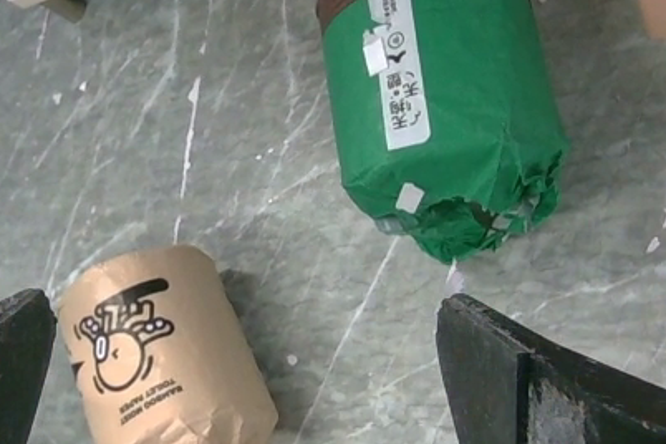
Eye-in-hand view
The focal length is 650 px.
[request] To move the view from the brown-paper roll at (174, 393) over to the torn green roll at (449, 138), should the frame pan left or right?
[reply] right
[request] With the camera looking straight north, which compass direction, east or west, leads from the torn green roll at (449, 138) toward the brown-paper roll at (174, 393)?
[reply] west
